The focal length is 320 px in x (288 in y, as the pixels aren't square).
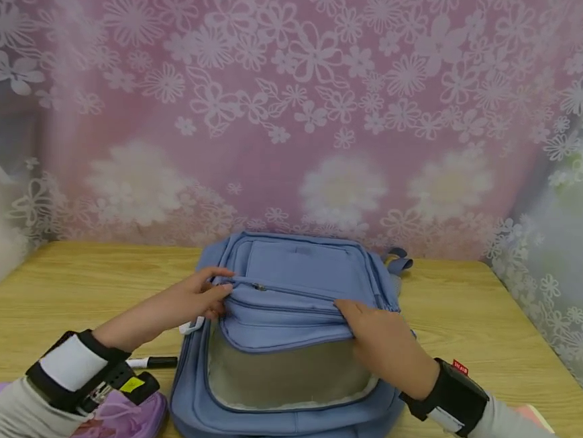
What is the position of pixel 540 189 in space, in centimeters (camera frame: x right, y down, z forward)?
(51.4, -6.9, 60.1)

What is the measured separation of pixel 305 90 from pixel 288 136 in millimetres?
89

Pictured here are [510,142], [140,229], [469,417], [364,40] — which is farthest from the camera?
[140,229]

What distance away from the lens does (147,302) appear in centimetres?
37.1

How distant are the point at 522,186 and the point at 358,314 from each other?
540 mm

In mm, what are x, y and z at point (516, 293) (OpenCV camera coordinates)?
(507, 186, 660)

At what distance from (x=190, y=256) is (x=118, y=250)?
5.64 inches

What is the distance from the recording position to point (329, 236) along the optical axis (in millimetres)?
737

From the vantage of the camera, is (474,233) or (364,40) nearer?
(364,40)

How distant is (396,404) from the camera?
15.69 inches

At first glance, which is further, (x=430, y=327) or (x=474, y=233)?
(x=474, y=233)

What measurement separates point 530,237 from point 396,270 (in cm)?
29.5

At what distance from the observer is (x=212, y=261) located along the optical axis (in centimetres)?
62.2

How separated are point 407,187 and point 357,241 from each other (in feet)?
0.585

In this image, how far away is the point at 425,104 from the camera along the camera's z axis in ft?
1.727

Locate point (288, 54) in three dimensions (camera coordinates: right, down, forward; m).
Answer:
(-0.002, -0.269, 0.488)

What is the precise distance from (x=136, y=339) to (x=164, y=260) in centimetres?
38.2

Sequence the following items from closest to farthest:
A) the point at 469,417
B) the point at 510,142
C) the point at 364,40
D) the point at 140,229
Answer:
the point at 469,417
the point at 364,40
the point at 510,142
the point at 140,229

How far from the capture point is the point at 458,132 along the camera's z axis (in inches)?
21.92

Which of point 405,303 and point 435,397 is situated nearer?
point 435,397

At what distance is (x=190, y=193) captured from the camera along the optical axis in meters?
0.653

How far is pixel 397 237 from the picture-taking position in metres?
0.732

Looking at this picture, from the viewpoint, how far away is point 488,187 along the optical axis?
0.638m
